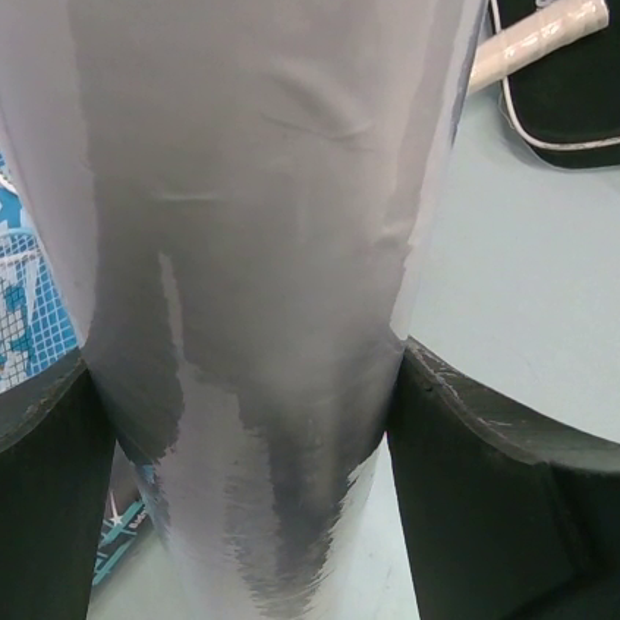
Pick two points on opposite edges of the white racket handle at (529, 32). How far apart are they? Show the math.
Real span ≈ 2.5 cm
Edge pixels: (522, 19), (541, 55)
Apparent span = sqrt((541 - 522)^2 + (55 - 19)^2) = 41 px
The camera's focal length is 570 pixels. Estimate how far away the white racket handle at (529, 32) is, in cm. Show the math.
Depth = focal length * real span / apparent span = 570 * 2.5 / 41 = 34.8 cm
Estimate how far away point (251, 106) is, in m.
0.065
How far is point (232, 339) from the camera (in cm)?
8.8
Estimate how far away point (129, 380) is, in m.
0.102
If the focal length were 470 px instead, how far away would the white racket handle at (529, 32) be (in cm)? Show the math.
Depth = focal length * real span / apparent span = 470 * 2.5 / 41 = 28.7 cm
